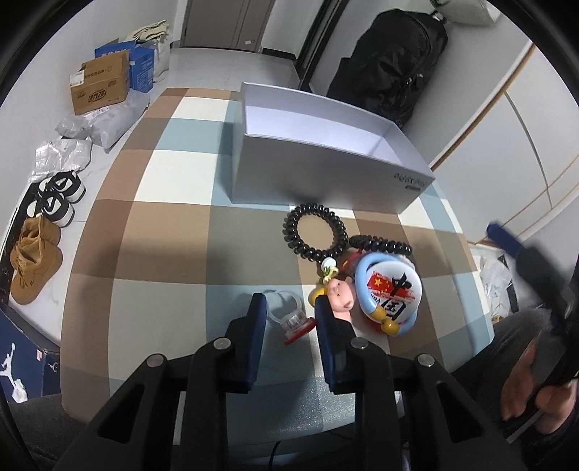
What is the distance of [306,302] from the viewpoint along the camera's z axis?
14.6 centimetres

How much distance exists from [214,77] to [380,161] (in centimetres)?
154.7

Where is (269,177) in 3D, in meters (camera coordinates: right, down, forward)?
(-0.014, -0.048, 0.150)

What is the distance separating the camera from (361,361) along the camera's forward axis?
0.065m

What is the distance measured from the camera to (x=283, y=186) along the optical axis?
0.528 ft

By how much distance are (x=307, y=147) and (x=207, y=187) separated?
0.282 feet

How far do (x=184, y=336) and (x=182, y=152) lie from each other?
158 mm

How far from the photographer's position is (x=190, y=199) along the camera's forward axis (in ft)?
0.511

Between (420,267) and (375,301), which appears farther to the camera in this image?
(420,267)

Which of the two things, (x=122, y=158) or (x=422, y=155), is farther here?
(x=422, y=155)

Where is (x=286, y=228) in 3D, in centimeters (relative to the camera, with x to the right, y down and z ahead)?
(-0.2, -1.4, 16.6)

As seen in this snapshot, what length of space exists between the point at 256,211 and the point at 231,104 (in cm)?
18.1

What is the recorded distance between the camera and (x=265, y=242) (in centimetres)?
15.9

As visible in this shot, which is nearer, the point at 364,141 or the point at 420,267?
the point at 420,267

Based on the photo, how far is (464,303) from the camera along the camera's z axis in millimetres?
195

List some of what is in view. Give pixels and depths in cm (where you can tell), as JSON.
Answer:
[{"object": "checked table", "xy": [174, 225], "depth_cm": 14.2}, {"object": "light blue bangle", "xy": [366, 290]}, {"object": "round flag badge", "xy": [393, 290], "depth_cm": 12.7}, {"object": "pink pig charm", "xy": [342, 294], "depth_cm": 13.2}, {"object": "clear plastic ring", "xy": [286, 308]}, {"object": "open grey box", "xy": [326, 174], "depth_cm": 15.6}]

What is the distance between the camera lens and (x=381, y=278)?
0.130 m

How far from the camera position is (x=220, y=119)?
218 mm
